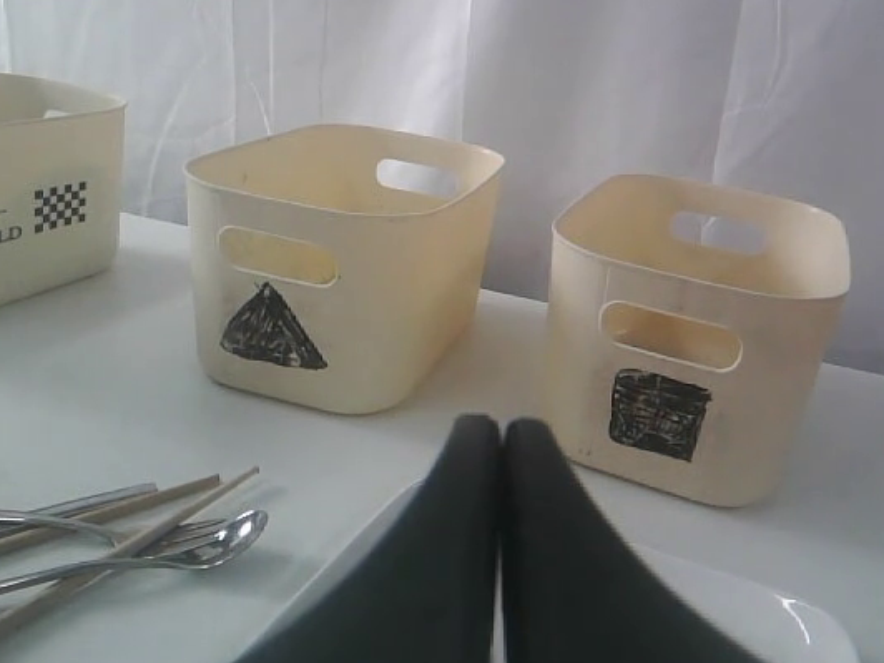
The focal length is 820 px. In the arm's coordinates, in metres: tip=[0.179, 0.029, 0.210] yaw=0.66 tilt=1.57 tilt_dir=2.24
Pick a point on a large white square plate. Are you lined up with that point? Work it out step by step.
Large white square plate: pixel (753, 627)
Going straight down, the gripper lands: below the picture
Error right in the picture: about 0.143 m
Error up in the picture: about 0.214 m
Picture right, in the arm's axes = (cos(yaw), sin(yaw)) = (cos(0.66), sin(0.66)) = (0.790, 0.613)
Picture up, in the arm's axes = (-sin(yaw), cos(yaw)) = (-0.613, 0.790)
Move = error right * picture right + error up * picture up = 0.143 * (0.790, 0.613) + 0.214 * (-0.613, 0.790) = (-0.018, 0.257) m
Goal = tip + move = (0.179, 0.029) + (-0.018, 0.257) = (0.161, 0.286) m
Length of the move = sqrt((-0.018)^2 + 0.257^2) = 0.258 m
Lined up (within 0.02 m)? 0.258 >= 0.02, so no
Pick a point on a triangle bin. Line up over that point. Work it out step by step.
Triangle bin: pixel (339, 256)
Going straight down, the gripper lands: below the picture
Error right in the picture: about -0.087 m
Error up in the picture: about 0.358 m
Picture right, in the arm's axes = (cos(yaw), sin(yaw)) = (cos(0.66), sin(0.66)) = (0.790, 0.613)
Picture up, in the arm's axes = (-sin(yaw), cos(yaw)) = (-0.613, 0.790)
Move = error right * picture right + error up * picture up = -0.087 * (0.790, 0.613) + 0.358 * (-0.613, 0.790) = (-0.288, 0.229) m
Goal = tip + move = (0.179, 0.029) + (-0.288, 0.229) = (-0.109, 0.258) m
Length of the move = sqrt((-0.288)^2 + 0.229^2) = 0.368 m
Lined up already (within 0.02 m)? 0.368 >= 0.02, so no
